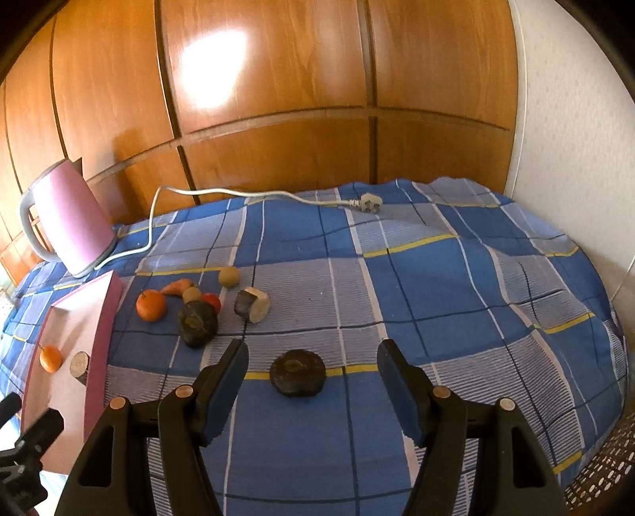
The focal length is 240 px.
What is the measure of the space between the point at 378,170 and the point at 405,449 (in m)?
0.477

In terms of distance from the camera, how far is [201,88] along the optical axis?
31.7 cm

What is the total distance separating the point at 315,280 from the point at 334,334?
77 mm

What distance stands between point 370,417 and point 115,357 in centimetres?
27.7

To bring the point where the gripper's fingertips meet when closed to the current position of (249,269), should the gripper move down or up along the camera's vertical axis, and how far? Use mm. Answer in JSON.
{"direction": "up", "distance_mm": 46}

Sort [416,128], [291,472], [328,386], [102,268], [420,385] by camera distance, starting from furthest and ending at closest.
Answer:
[416,128] → [102,268] → [328,386] → [291,472] → [420,385]

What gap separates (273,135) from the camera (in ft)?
1.317

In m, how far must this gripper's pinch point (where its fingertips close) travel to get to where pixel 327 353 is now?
0.086

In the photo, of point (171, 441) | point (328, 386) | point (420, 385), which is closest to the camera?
point (171, 441)

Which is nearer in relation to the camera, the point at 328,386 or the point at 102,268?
the point at 328,386

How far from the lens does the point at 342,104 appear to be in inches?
14.37

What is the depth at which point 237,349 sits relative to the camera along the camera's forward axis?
0.098 m

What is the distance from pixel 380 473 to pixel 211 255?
0.331 meters

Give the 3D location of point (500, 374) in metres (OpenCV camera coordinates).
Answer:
(0.173, 0.089, 0.161)

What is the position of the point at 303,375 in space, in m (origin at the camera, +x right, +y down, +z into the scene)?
(-0.007, 0.073, 0.172)

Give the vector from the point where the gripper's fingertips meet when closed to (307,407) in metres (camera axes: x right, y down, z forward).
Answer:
(-0.005, 0.065, 0.042)

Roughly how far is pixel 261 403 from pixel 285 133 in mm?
436

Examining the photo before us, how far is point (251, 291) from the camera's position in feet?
0.770

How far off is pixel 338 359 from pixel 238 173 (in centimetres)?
41.1

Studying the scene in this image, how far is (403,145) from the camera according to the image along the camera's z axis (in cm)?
41.7

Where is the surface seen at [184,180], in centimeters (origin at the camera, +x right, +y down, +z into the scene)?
(-27.3, -20.6, 44.2)

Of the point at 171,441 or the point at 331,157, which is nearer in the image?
the point at 171,441

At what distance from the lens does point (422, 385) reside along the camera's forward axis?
0.239 ft

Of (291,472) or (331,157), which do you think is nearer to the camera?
(291,472)

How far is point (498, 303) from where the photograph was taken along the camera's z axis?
0.723 feet

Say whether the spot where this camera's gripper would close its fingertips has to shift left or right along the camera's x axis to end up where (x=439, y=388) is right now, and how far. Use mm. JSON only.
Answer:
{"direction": "right", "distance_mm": 43}

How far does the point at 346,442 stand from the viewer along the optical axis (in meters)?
0.146
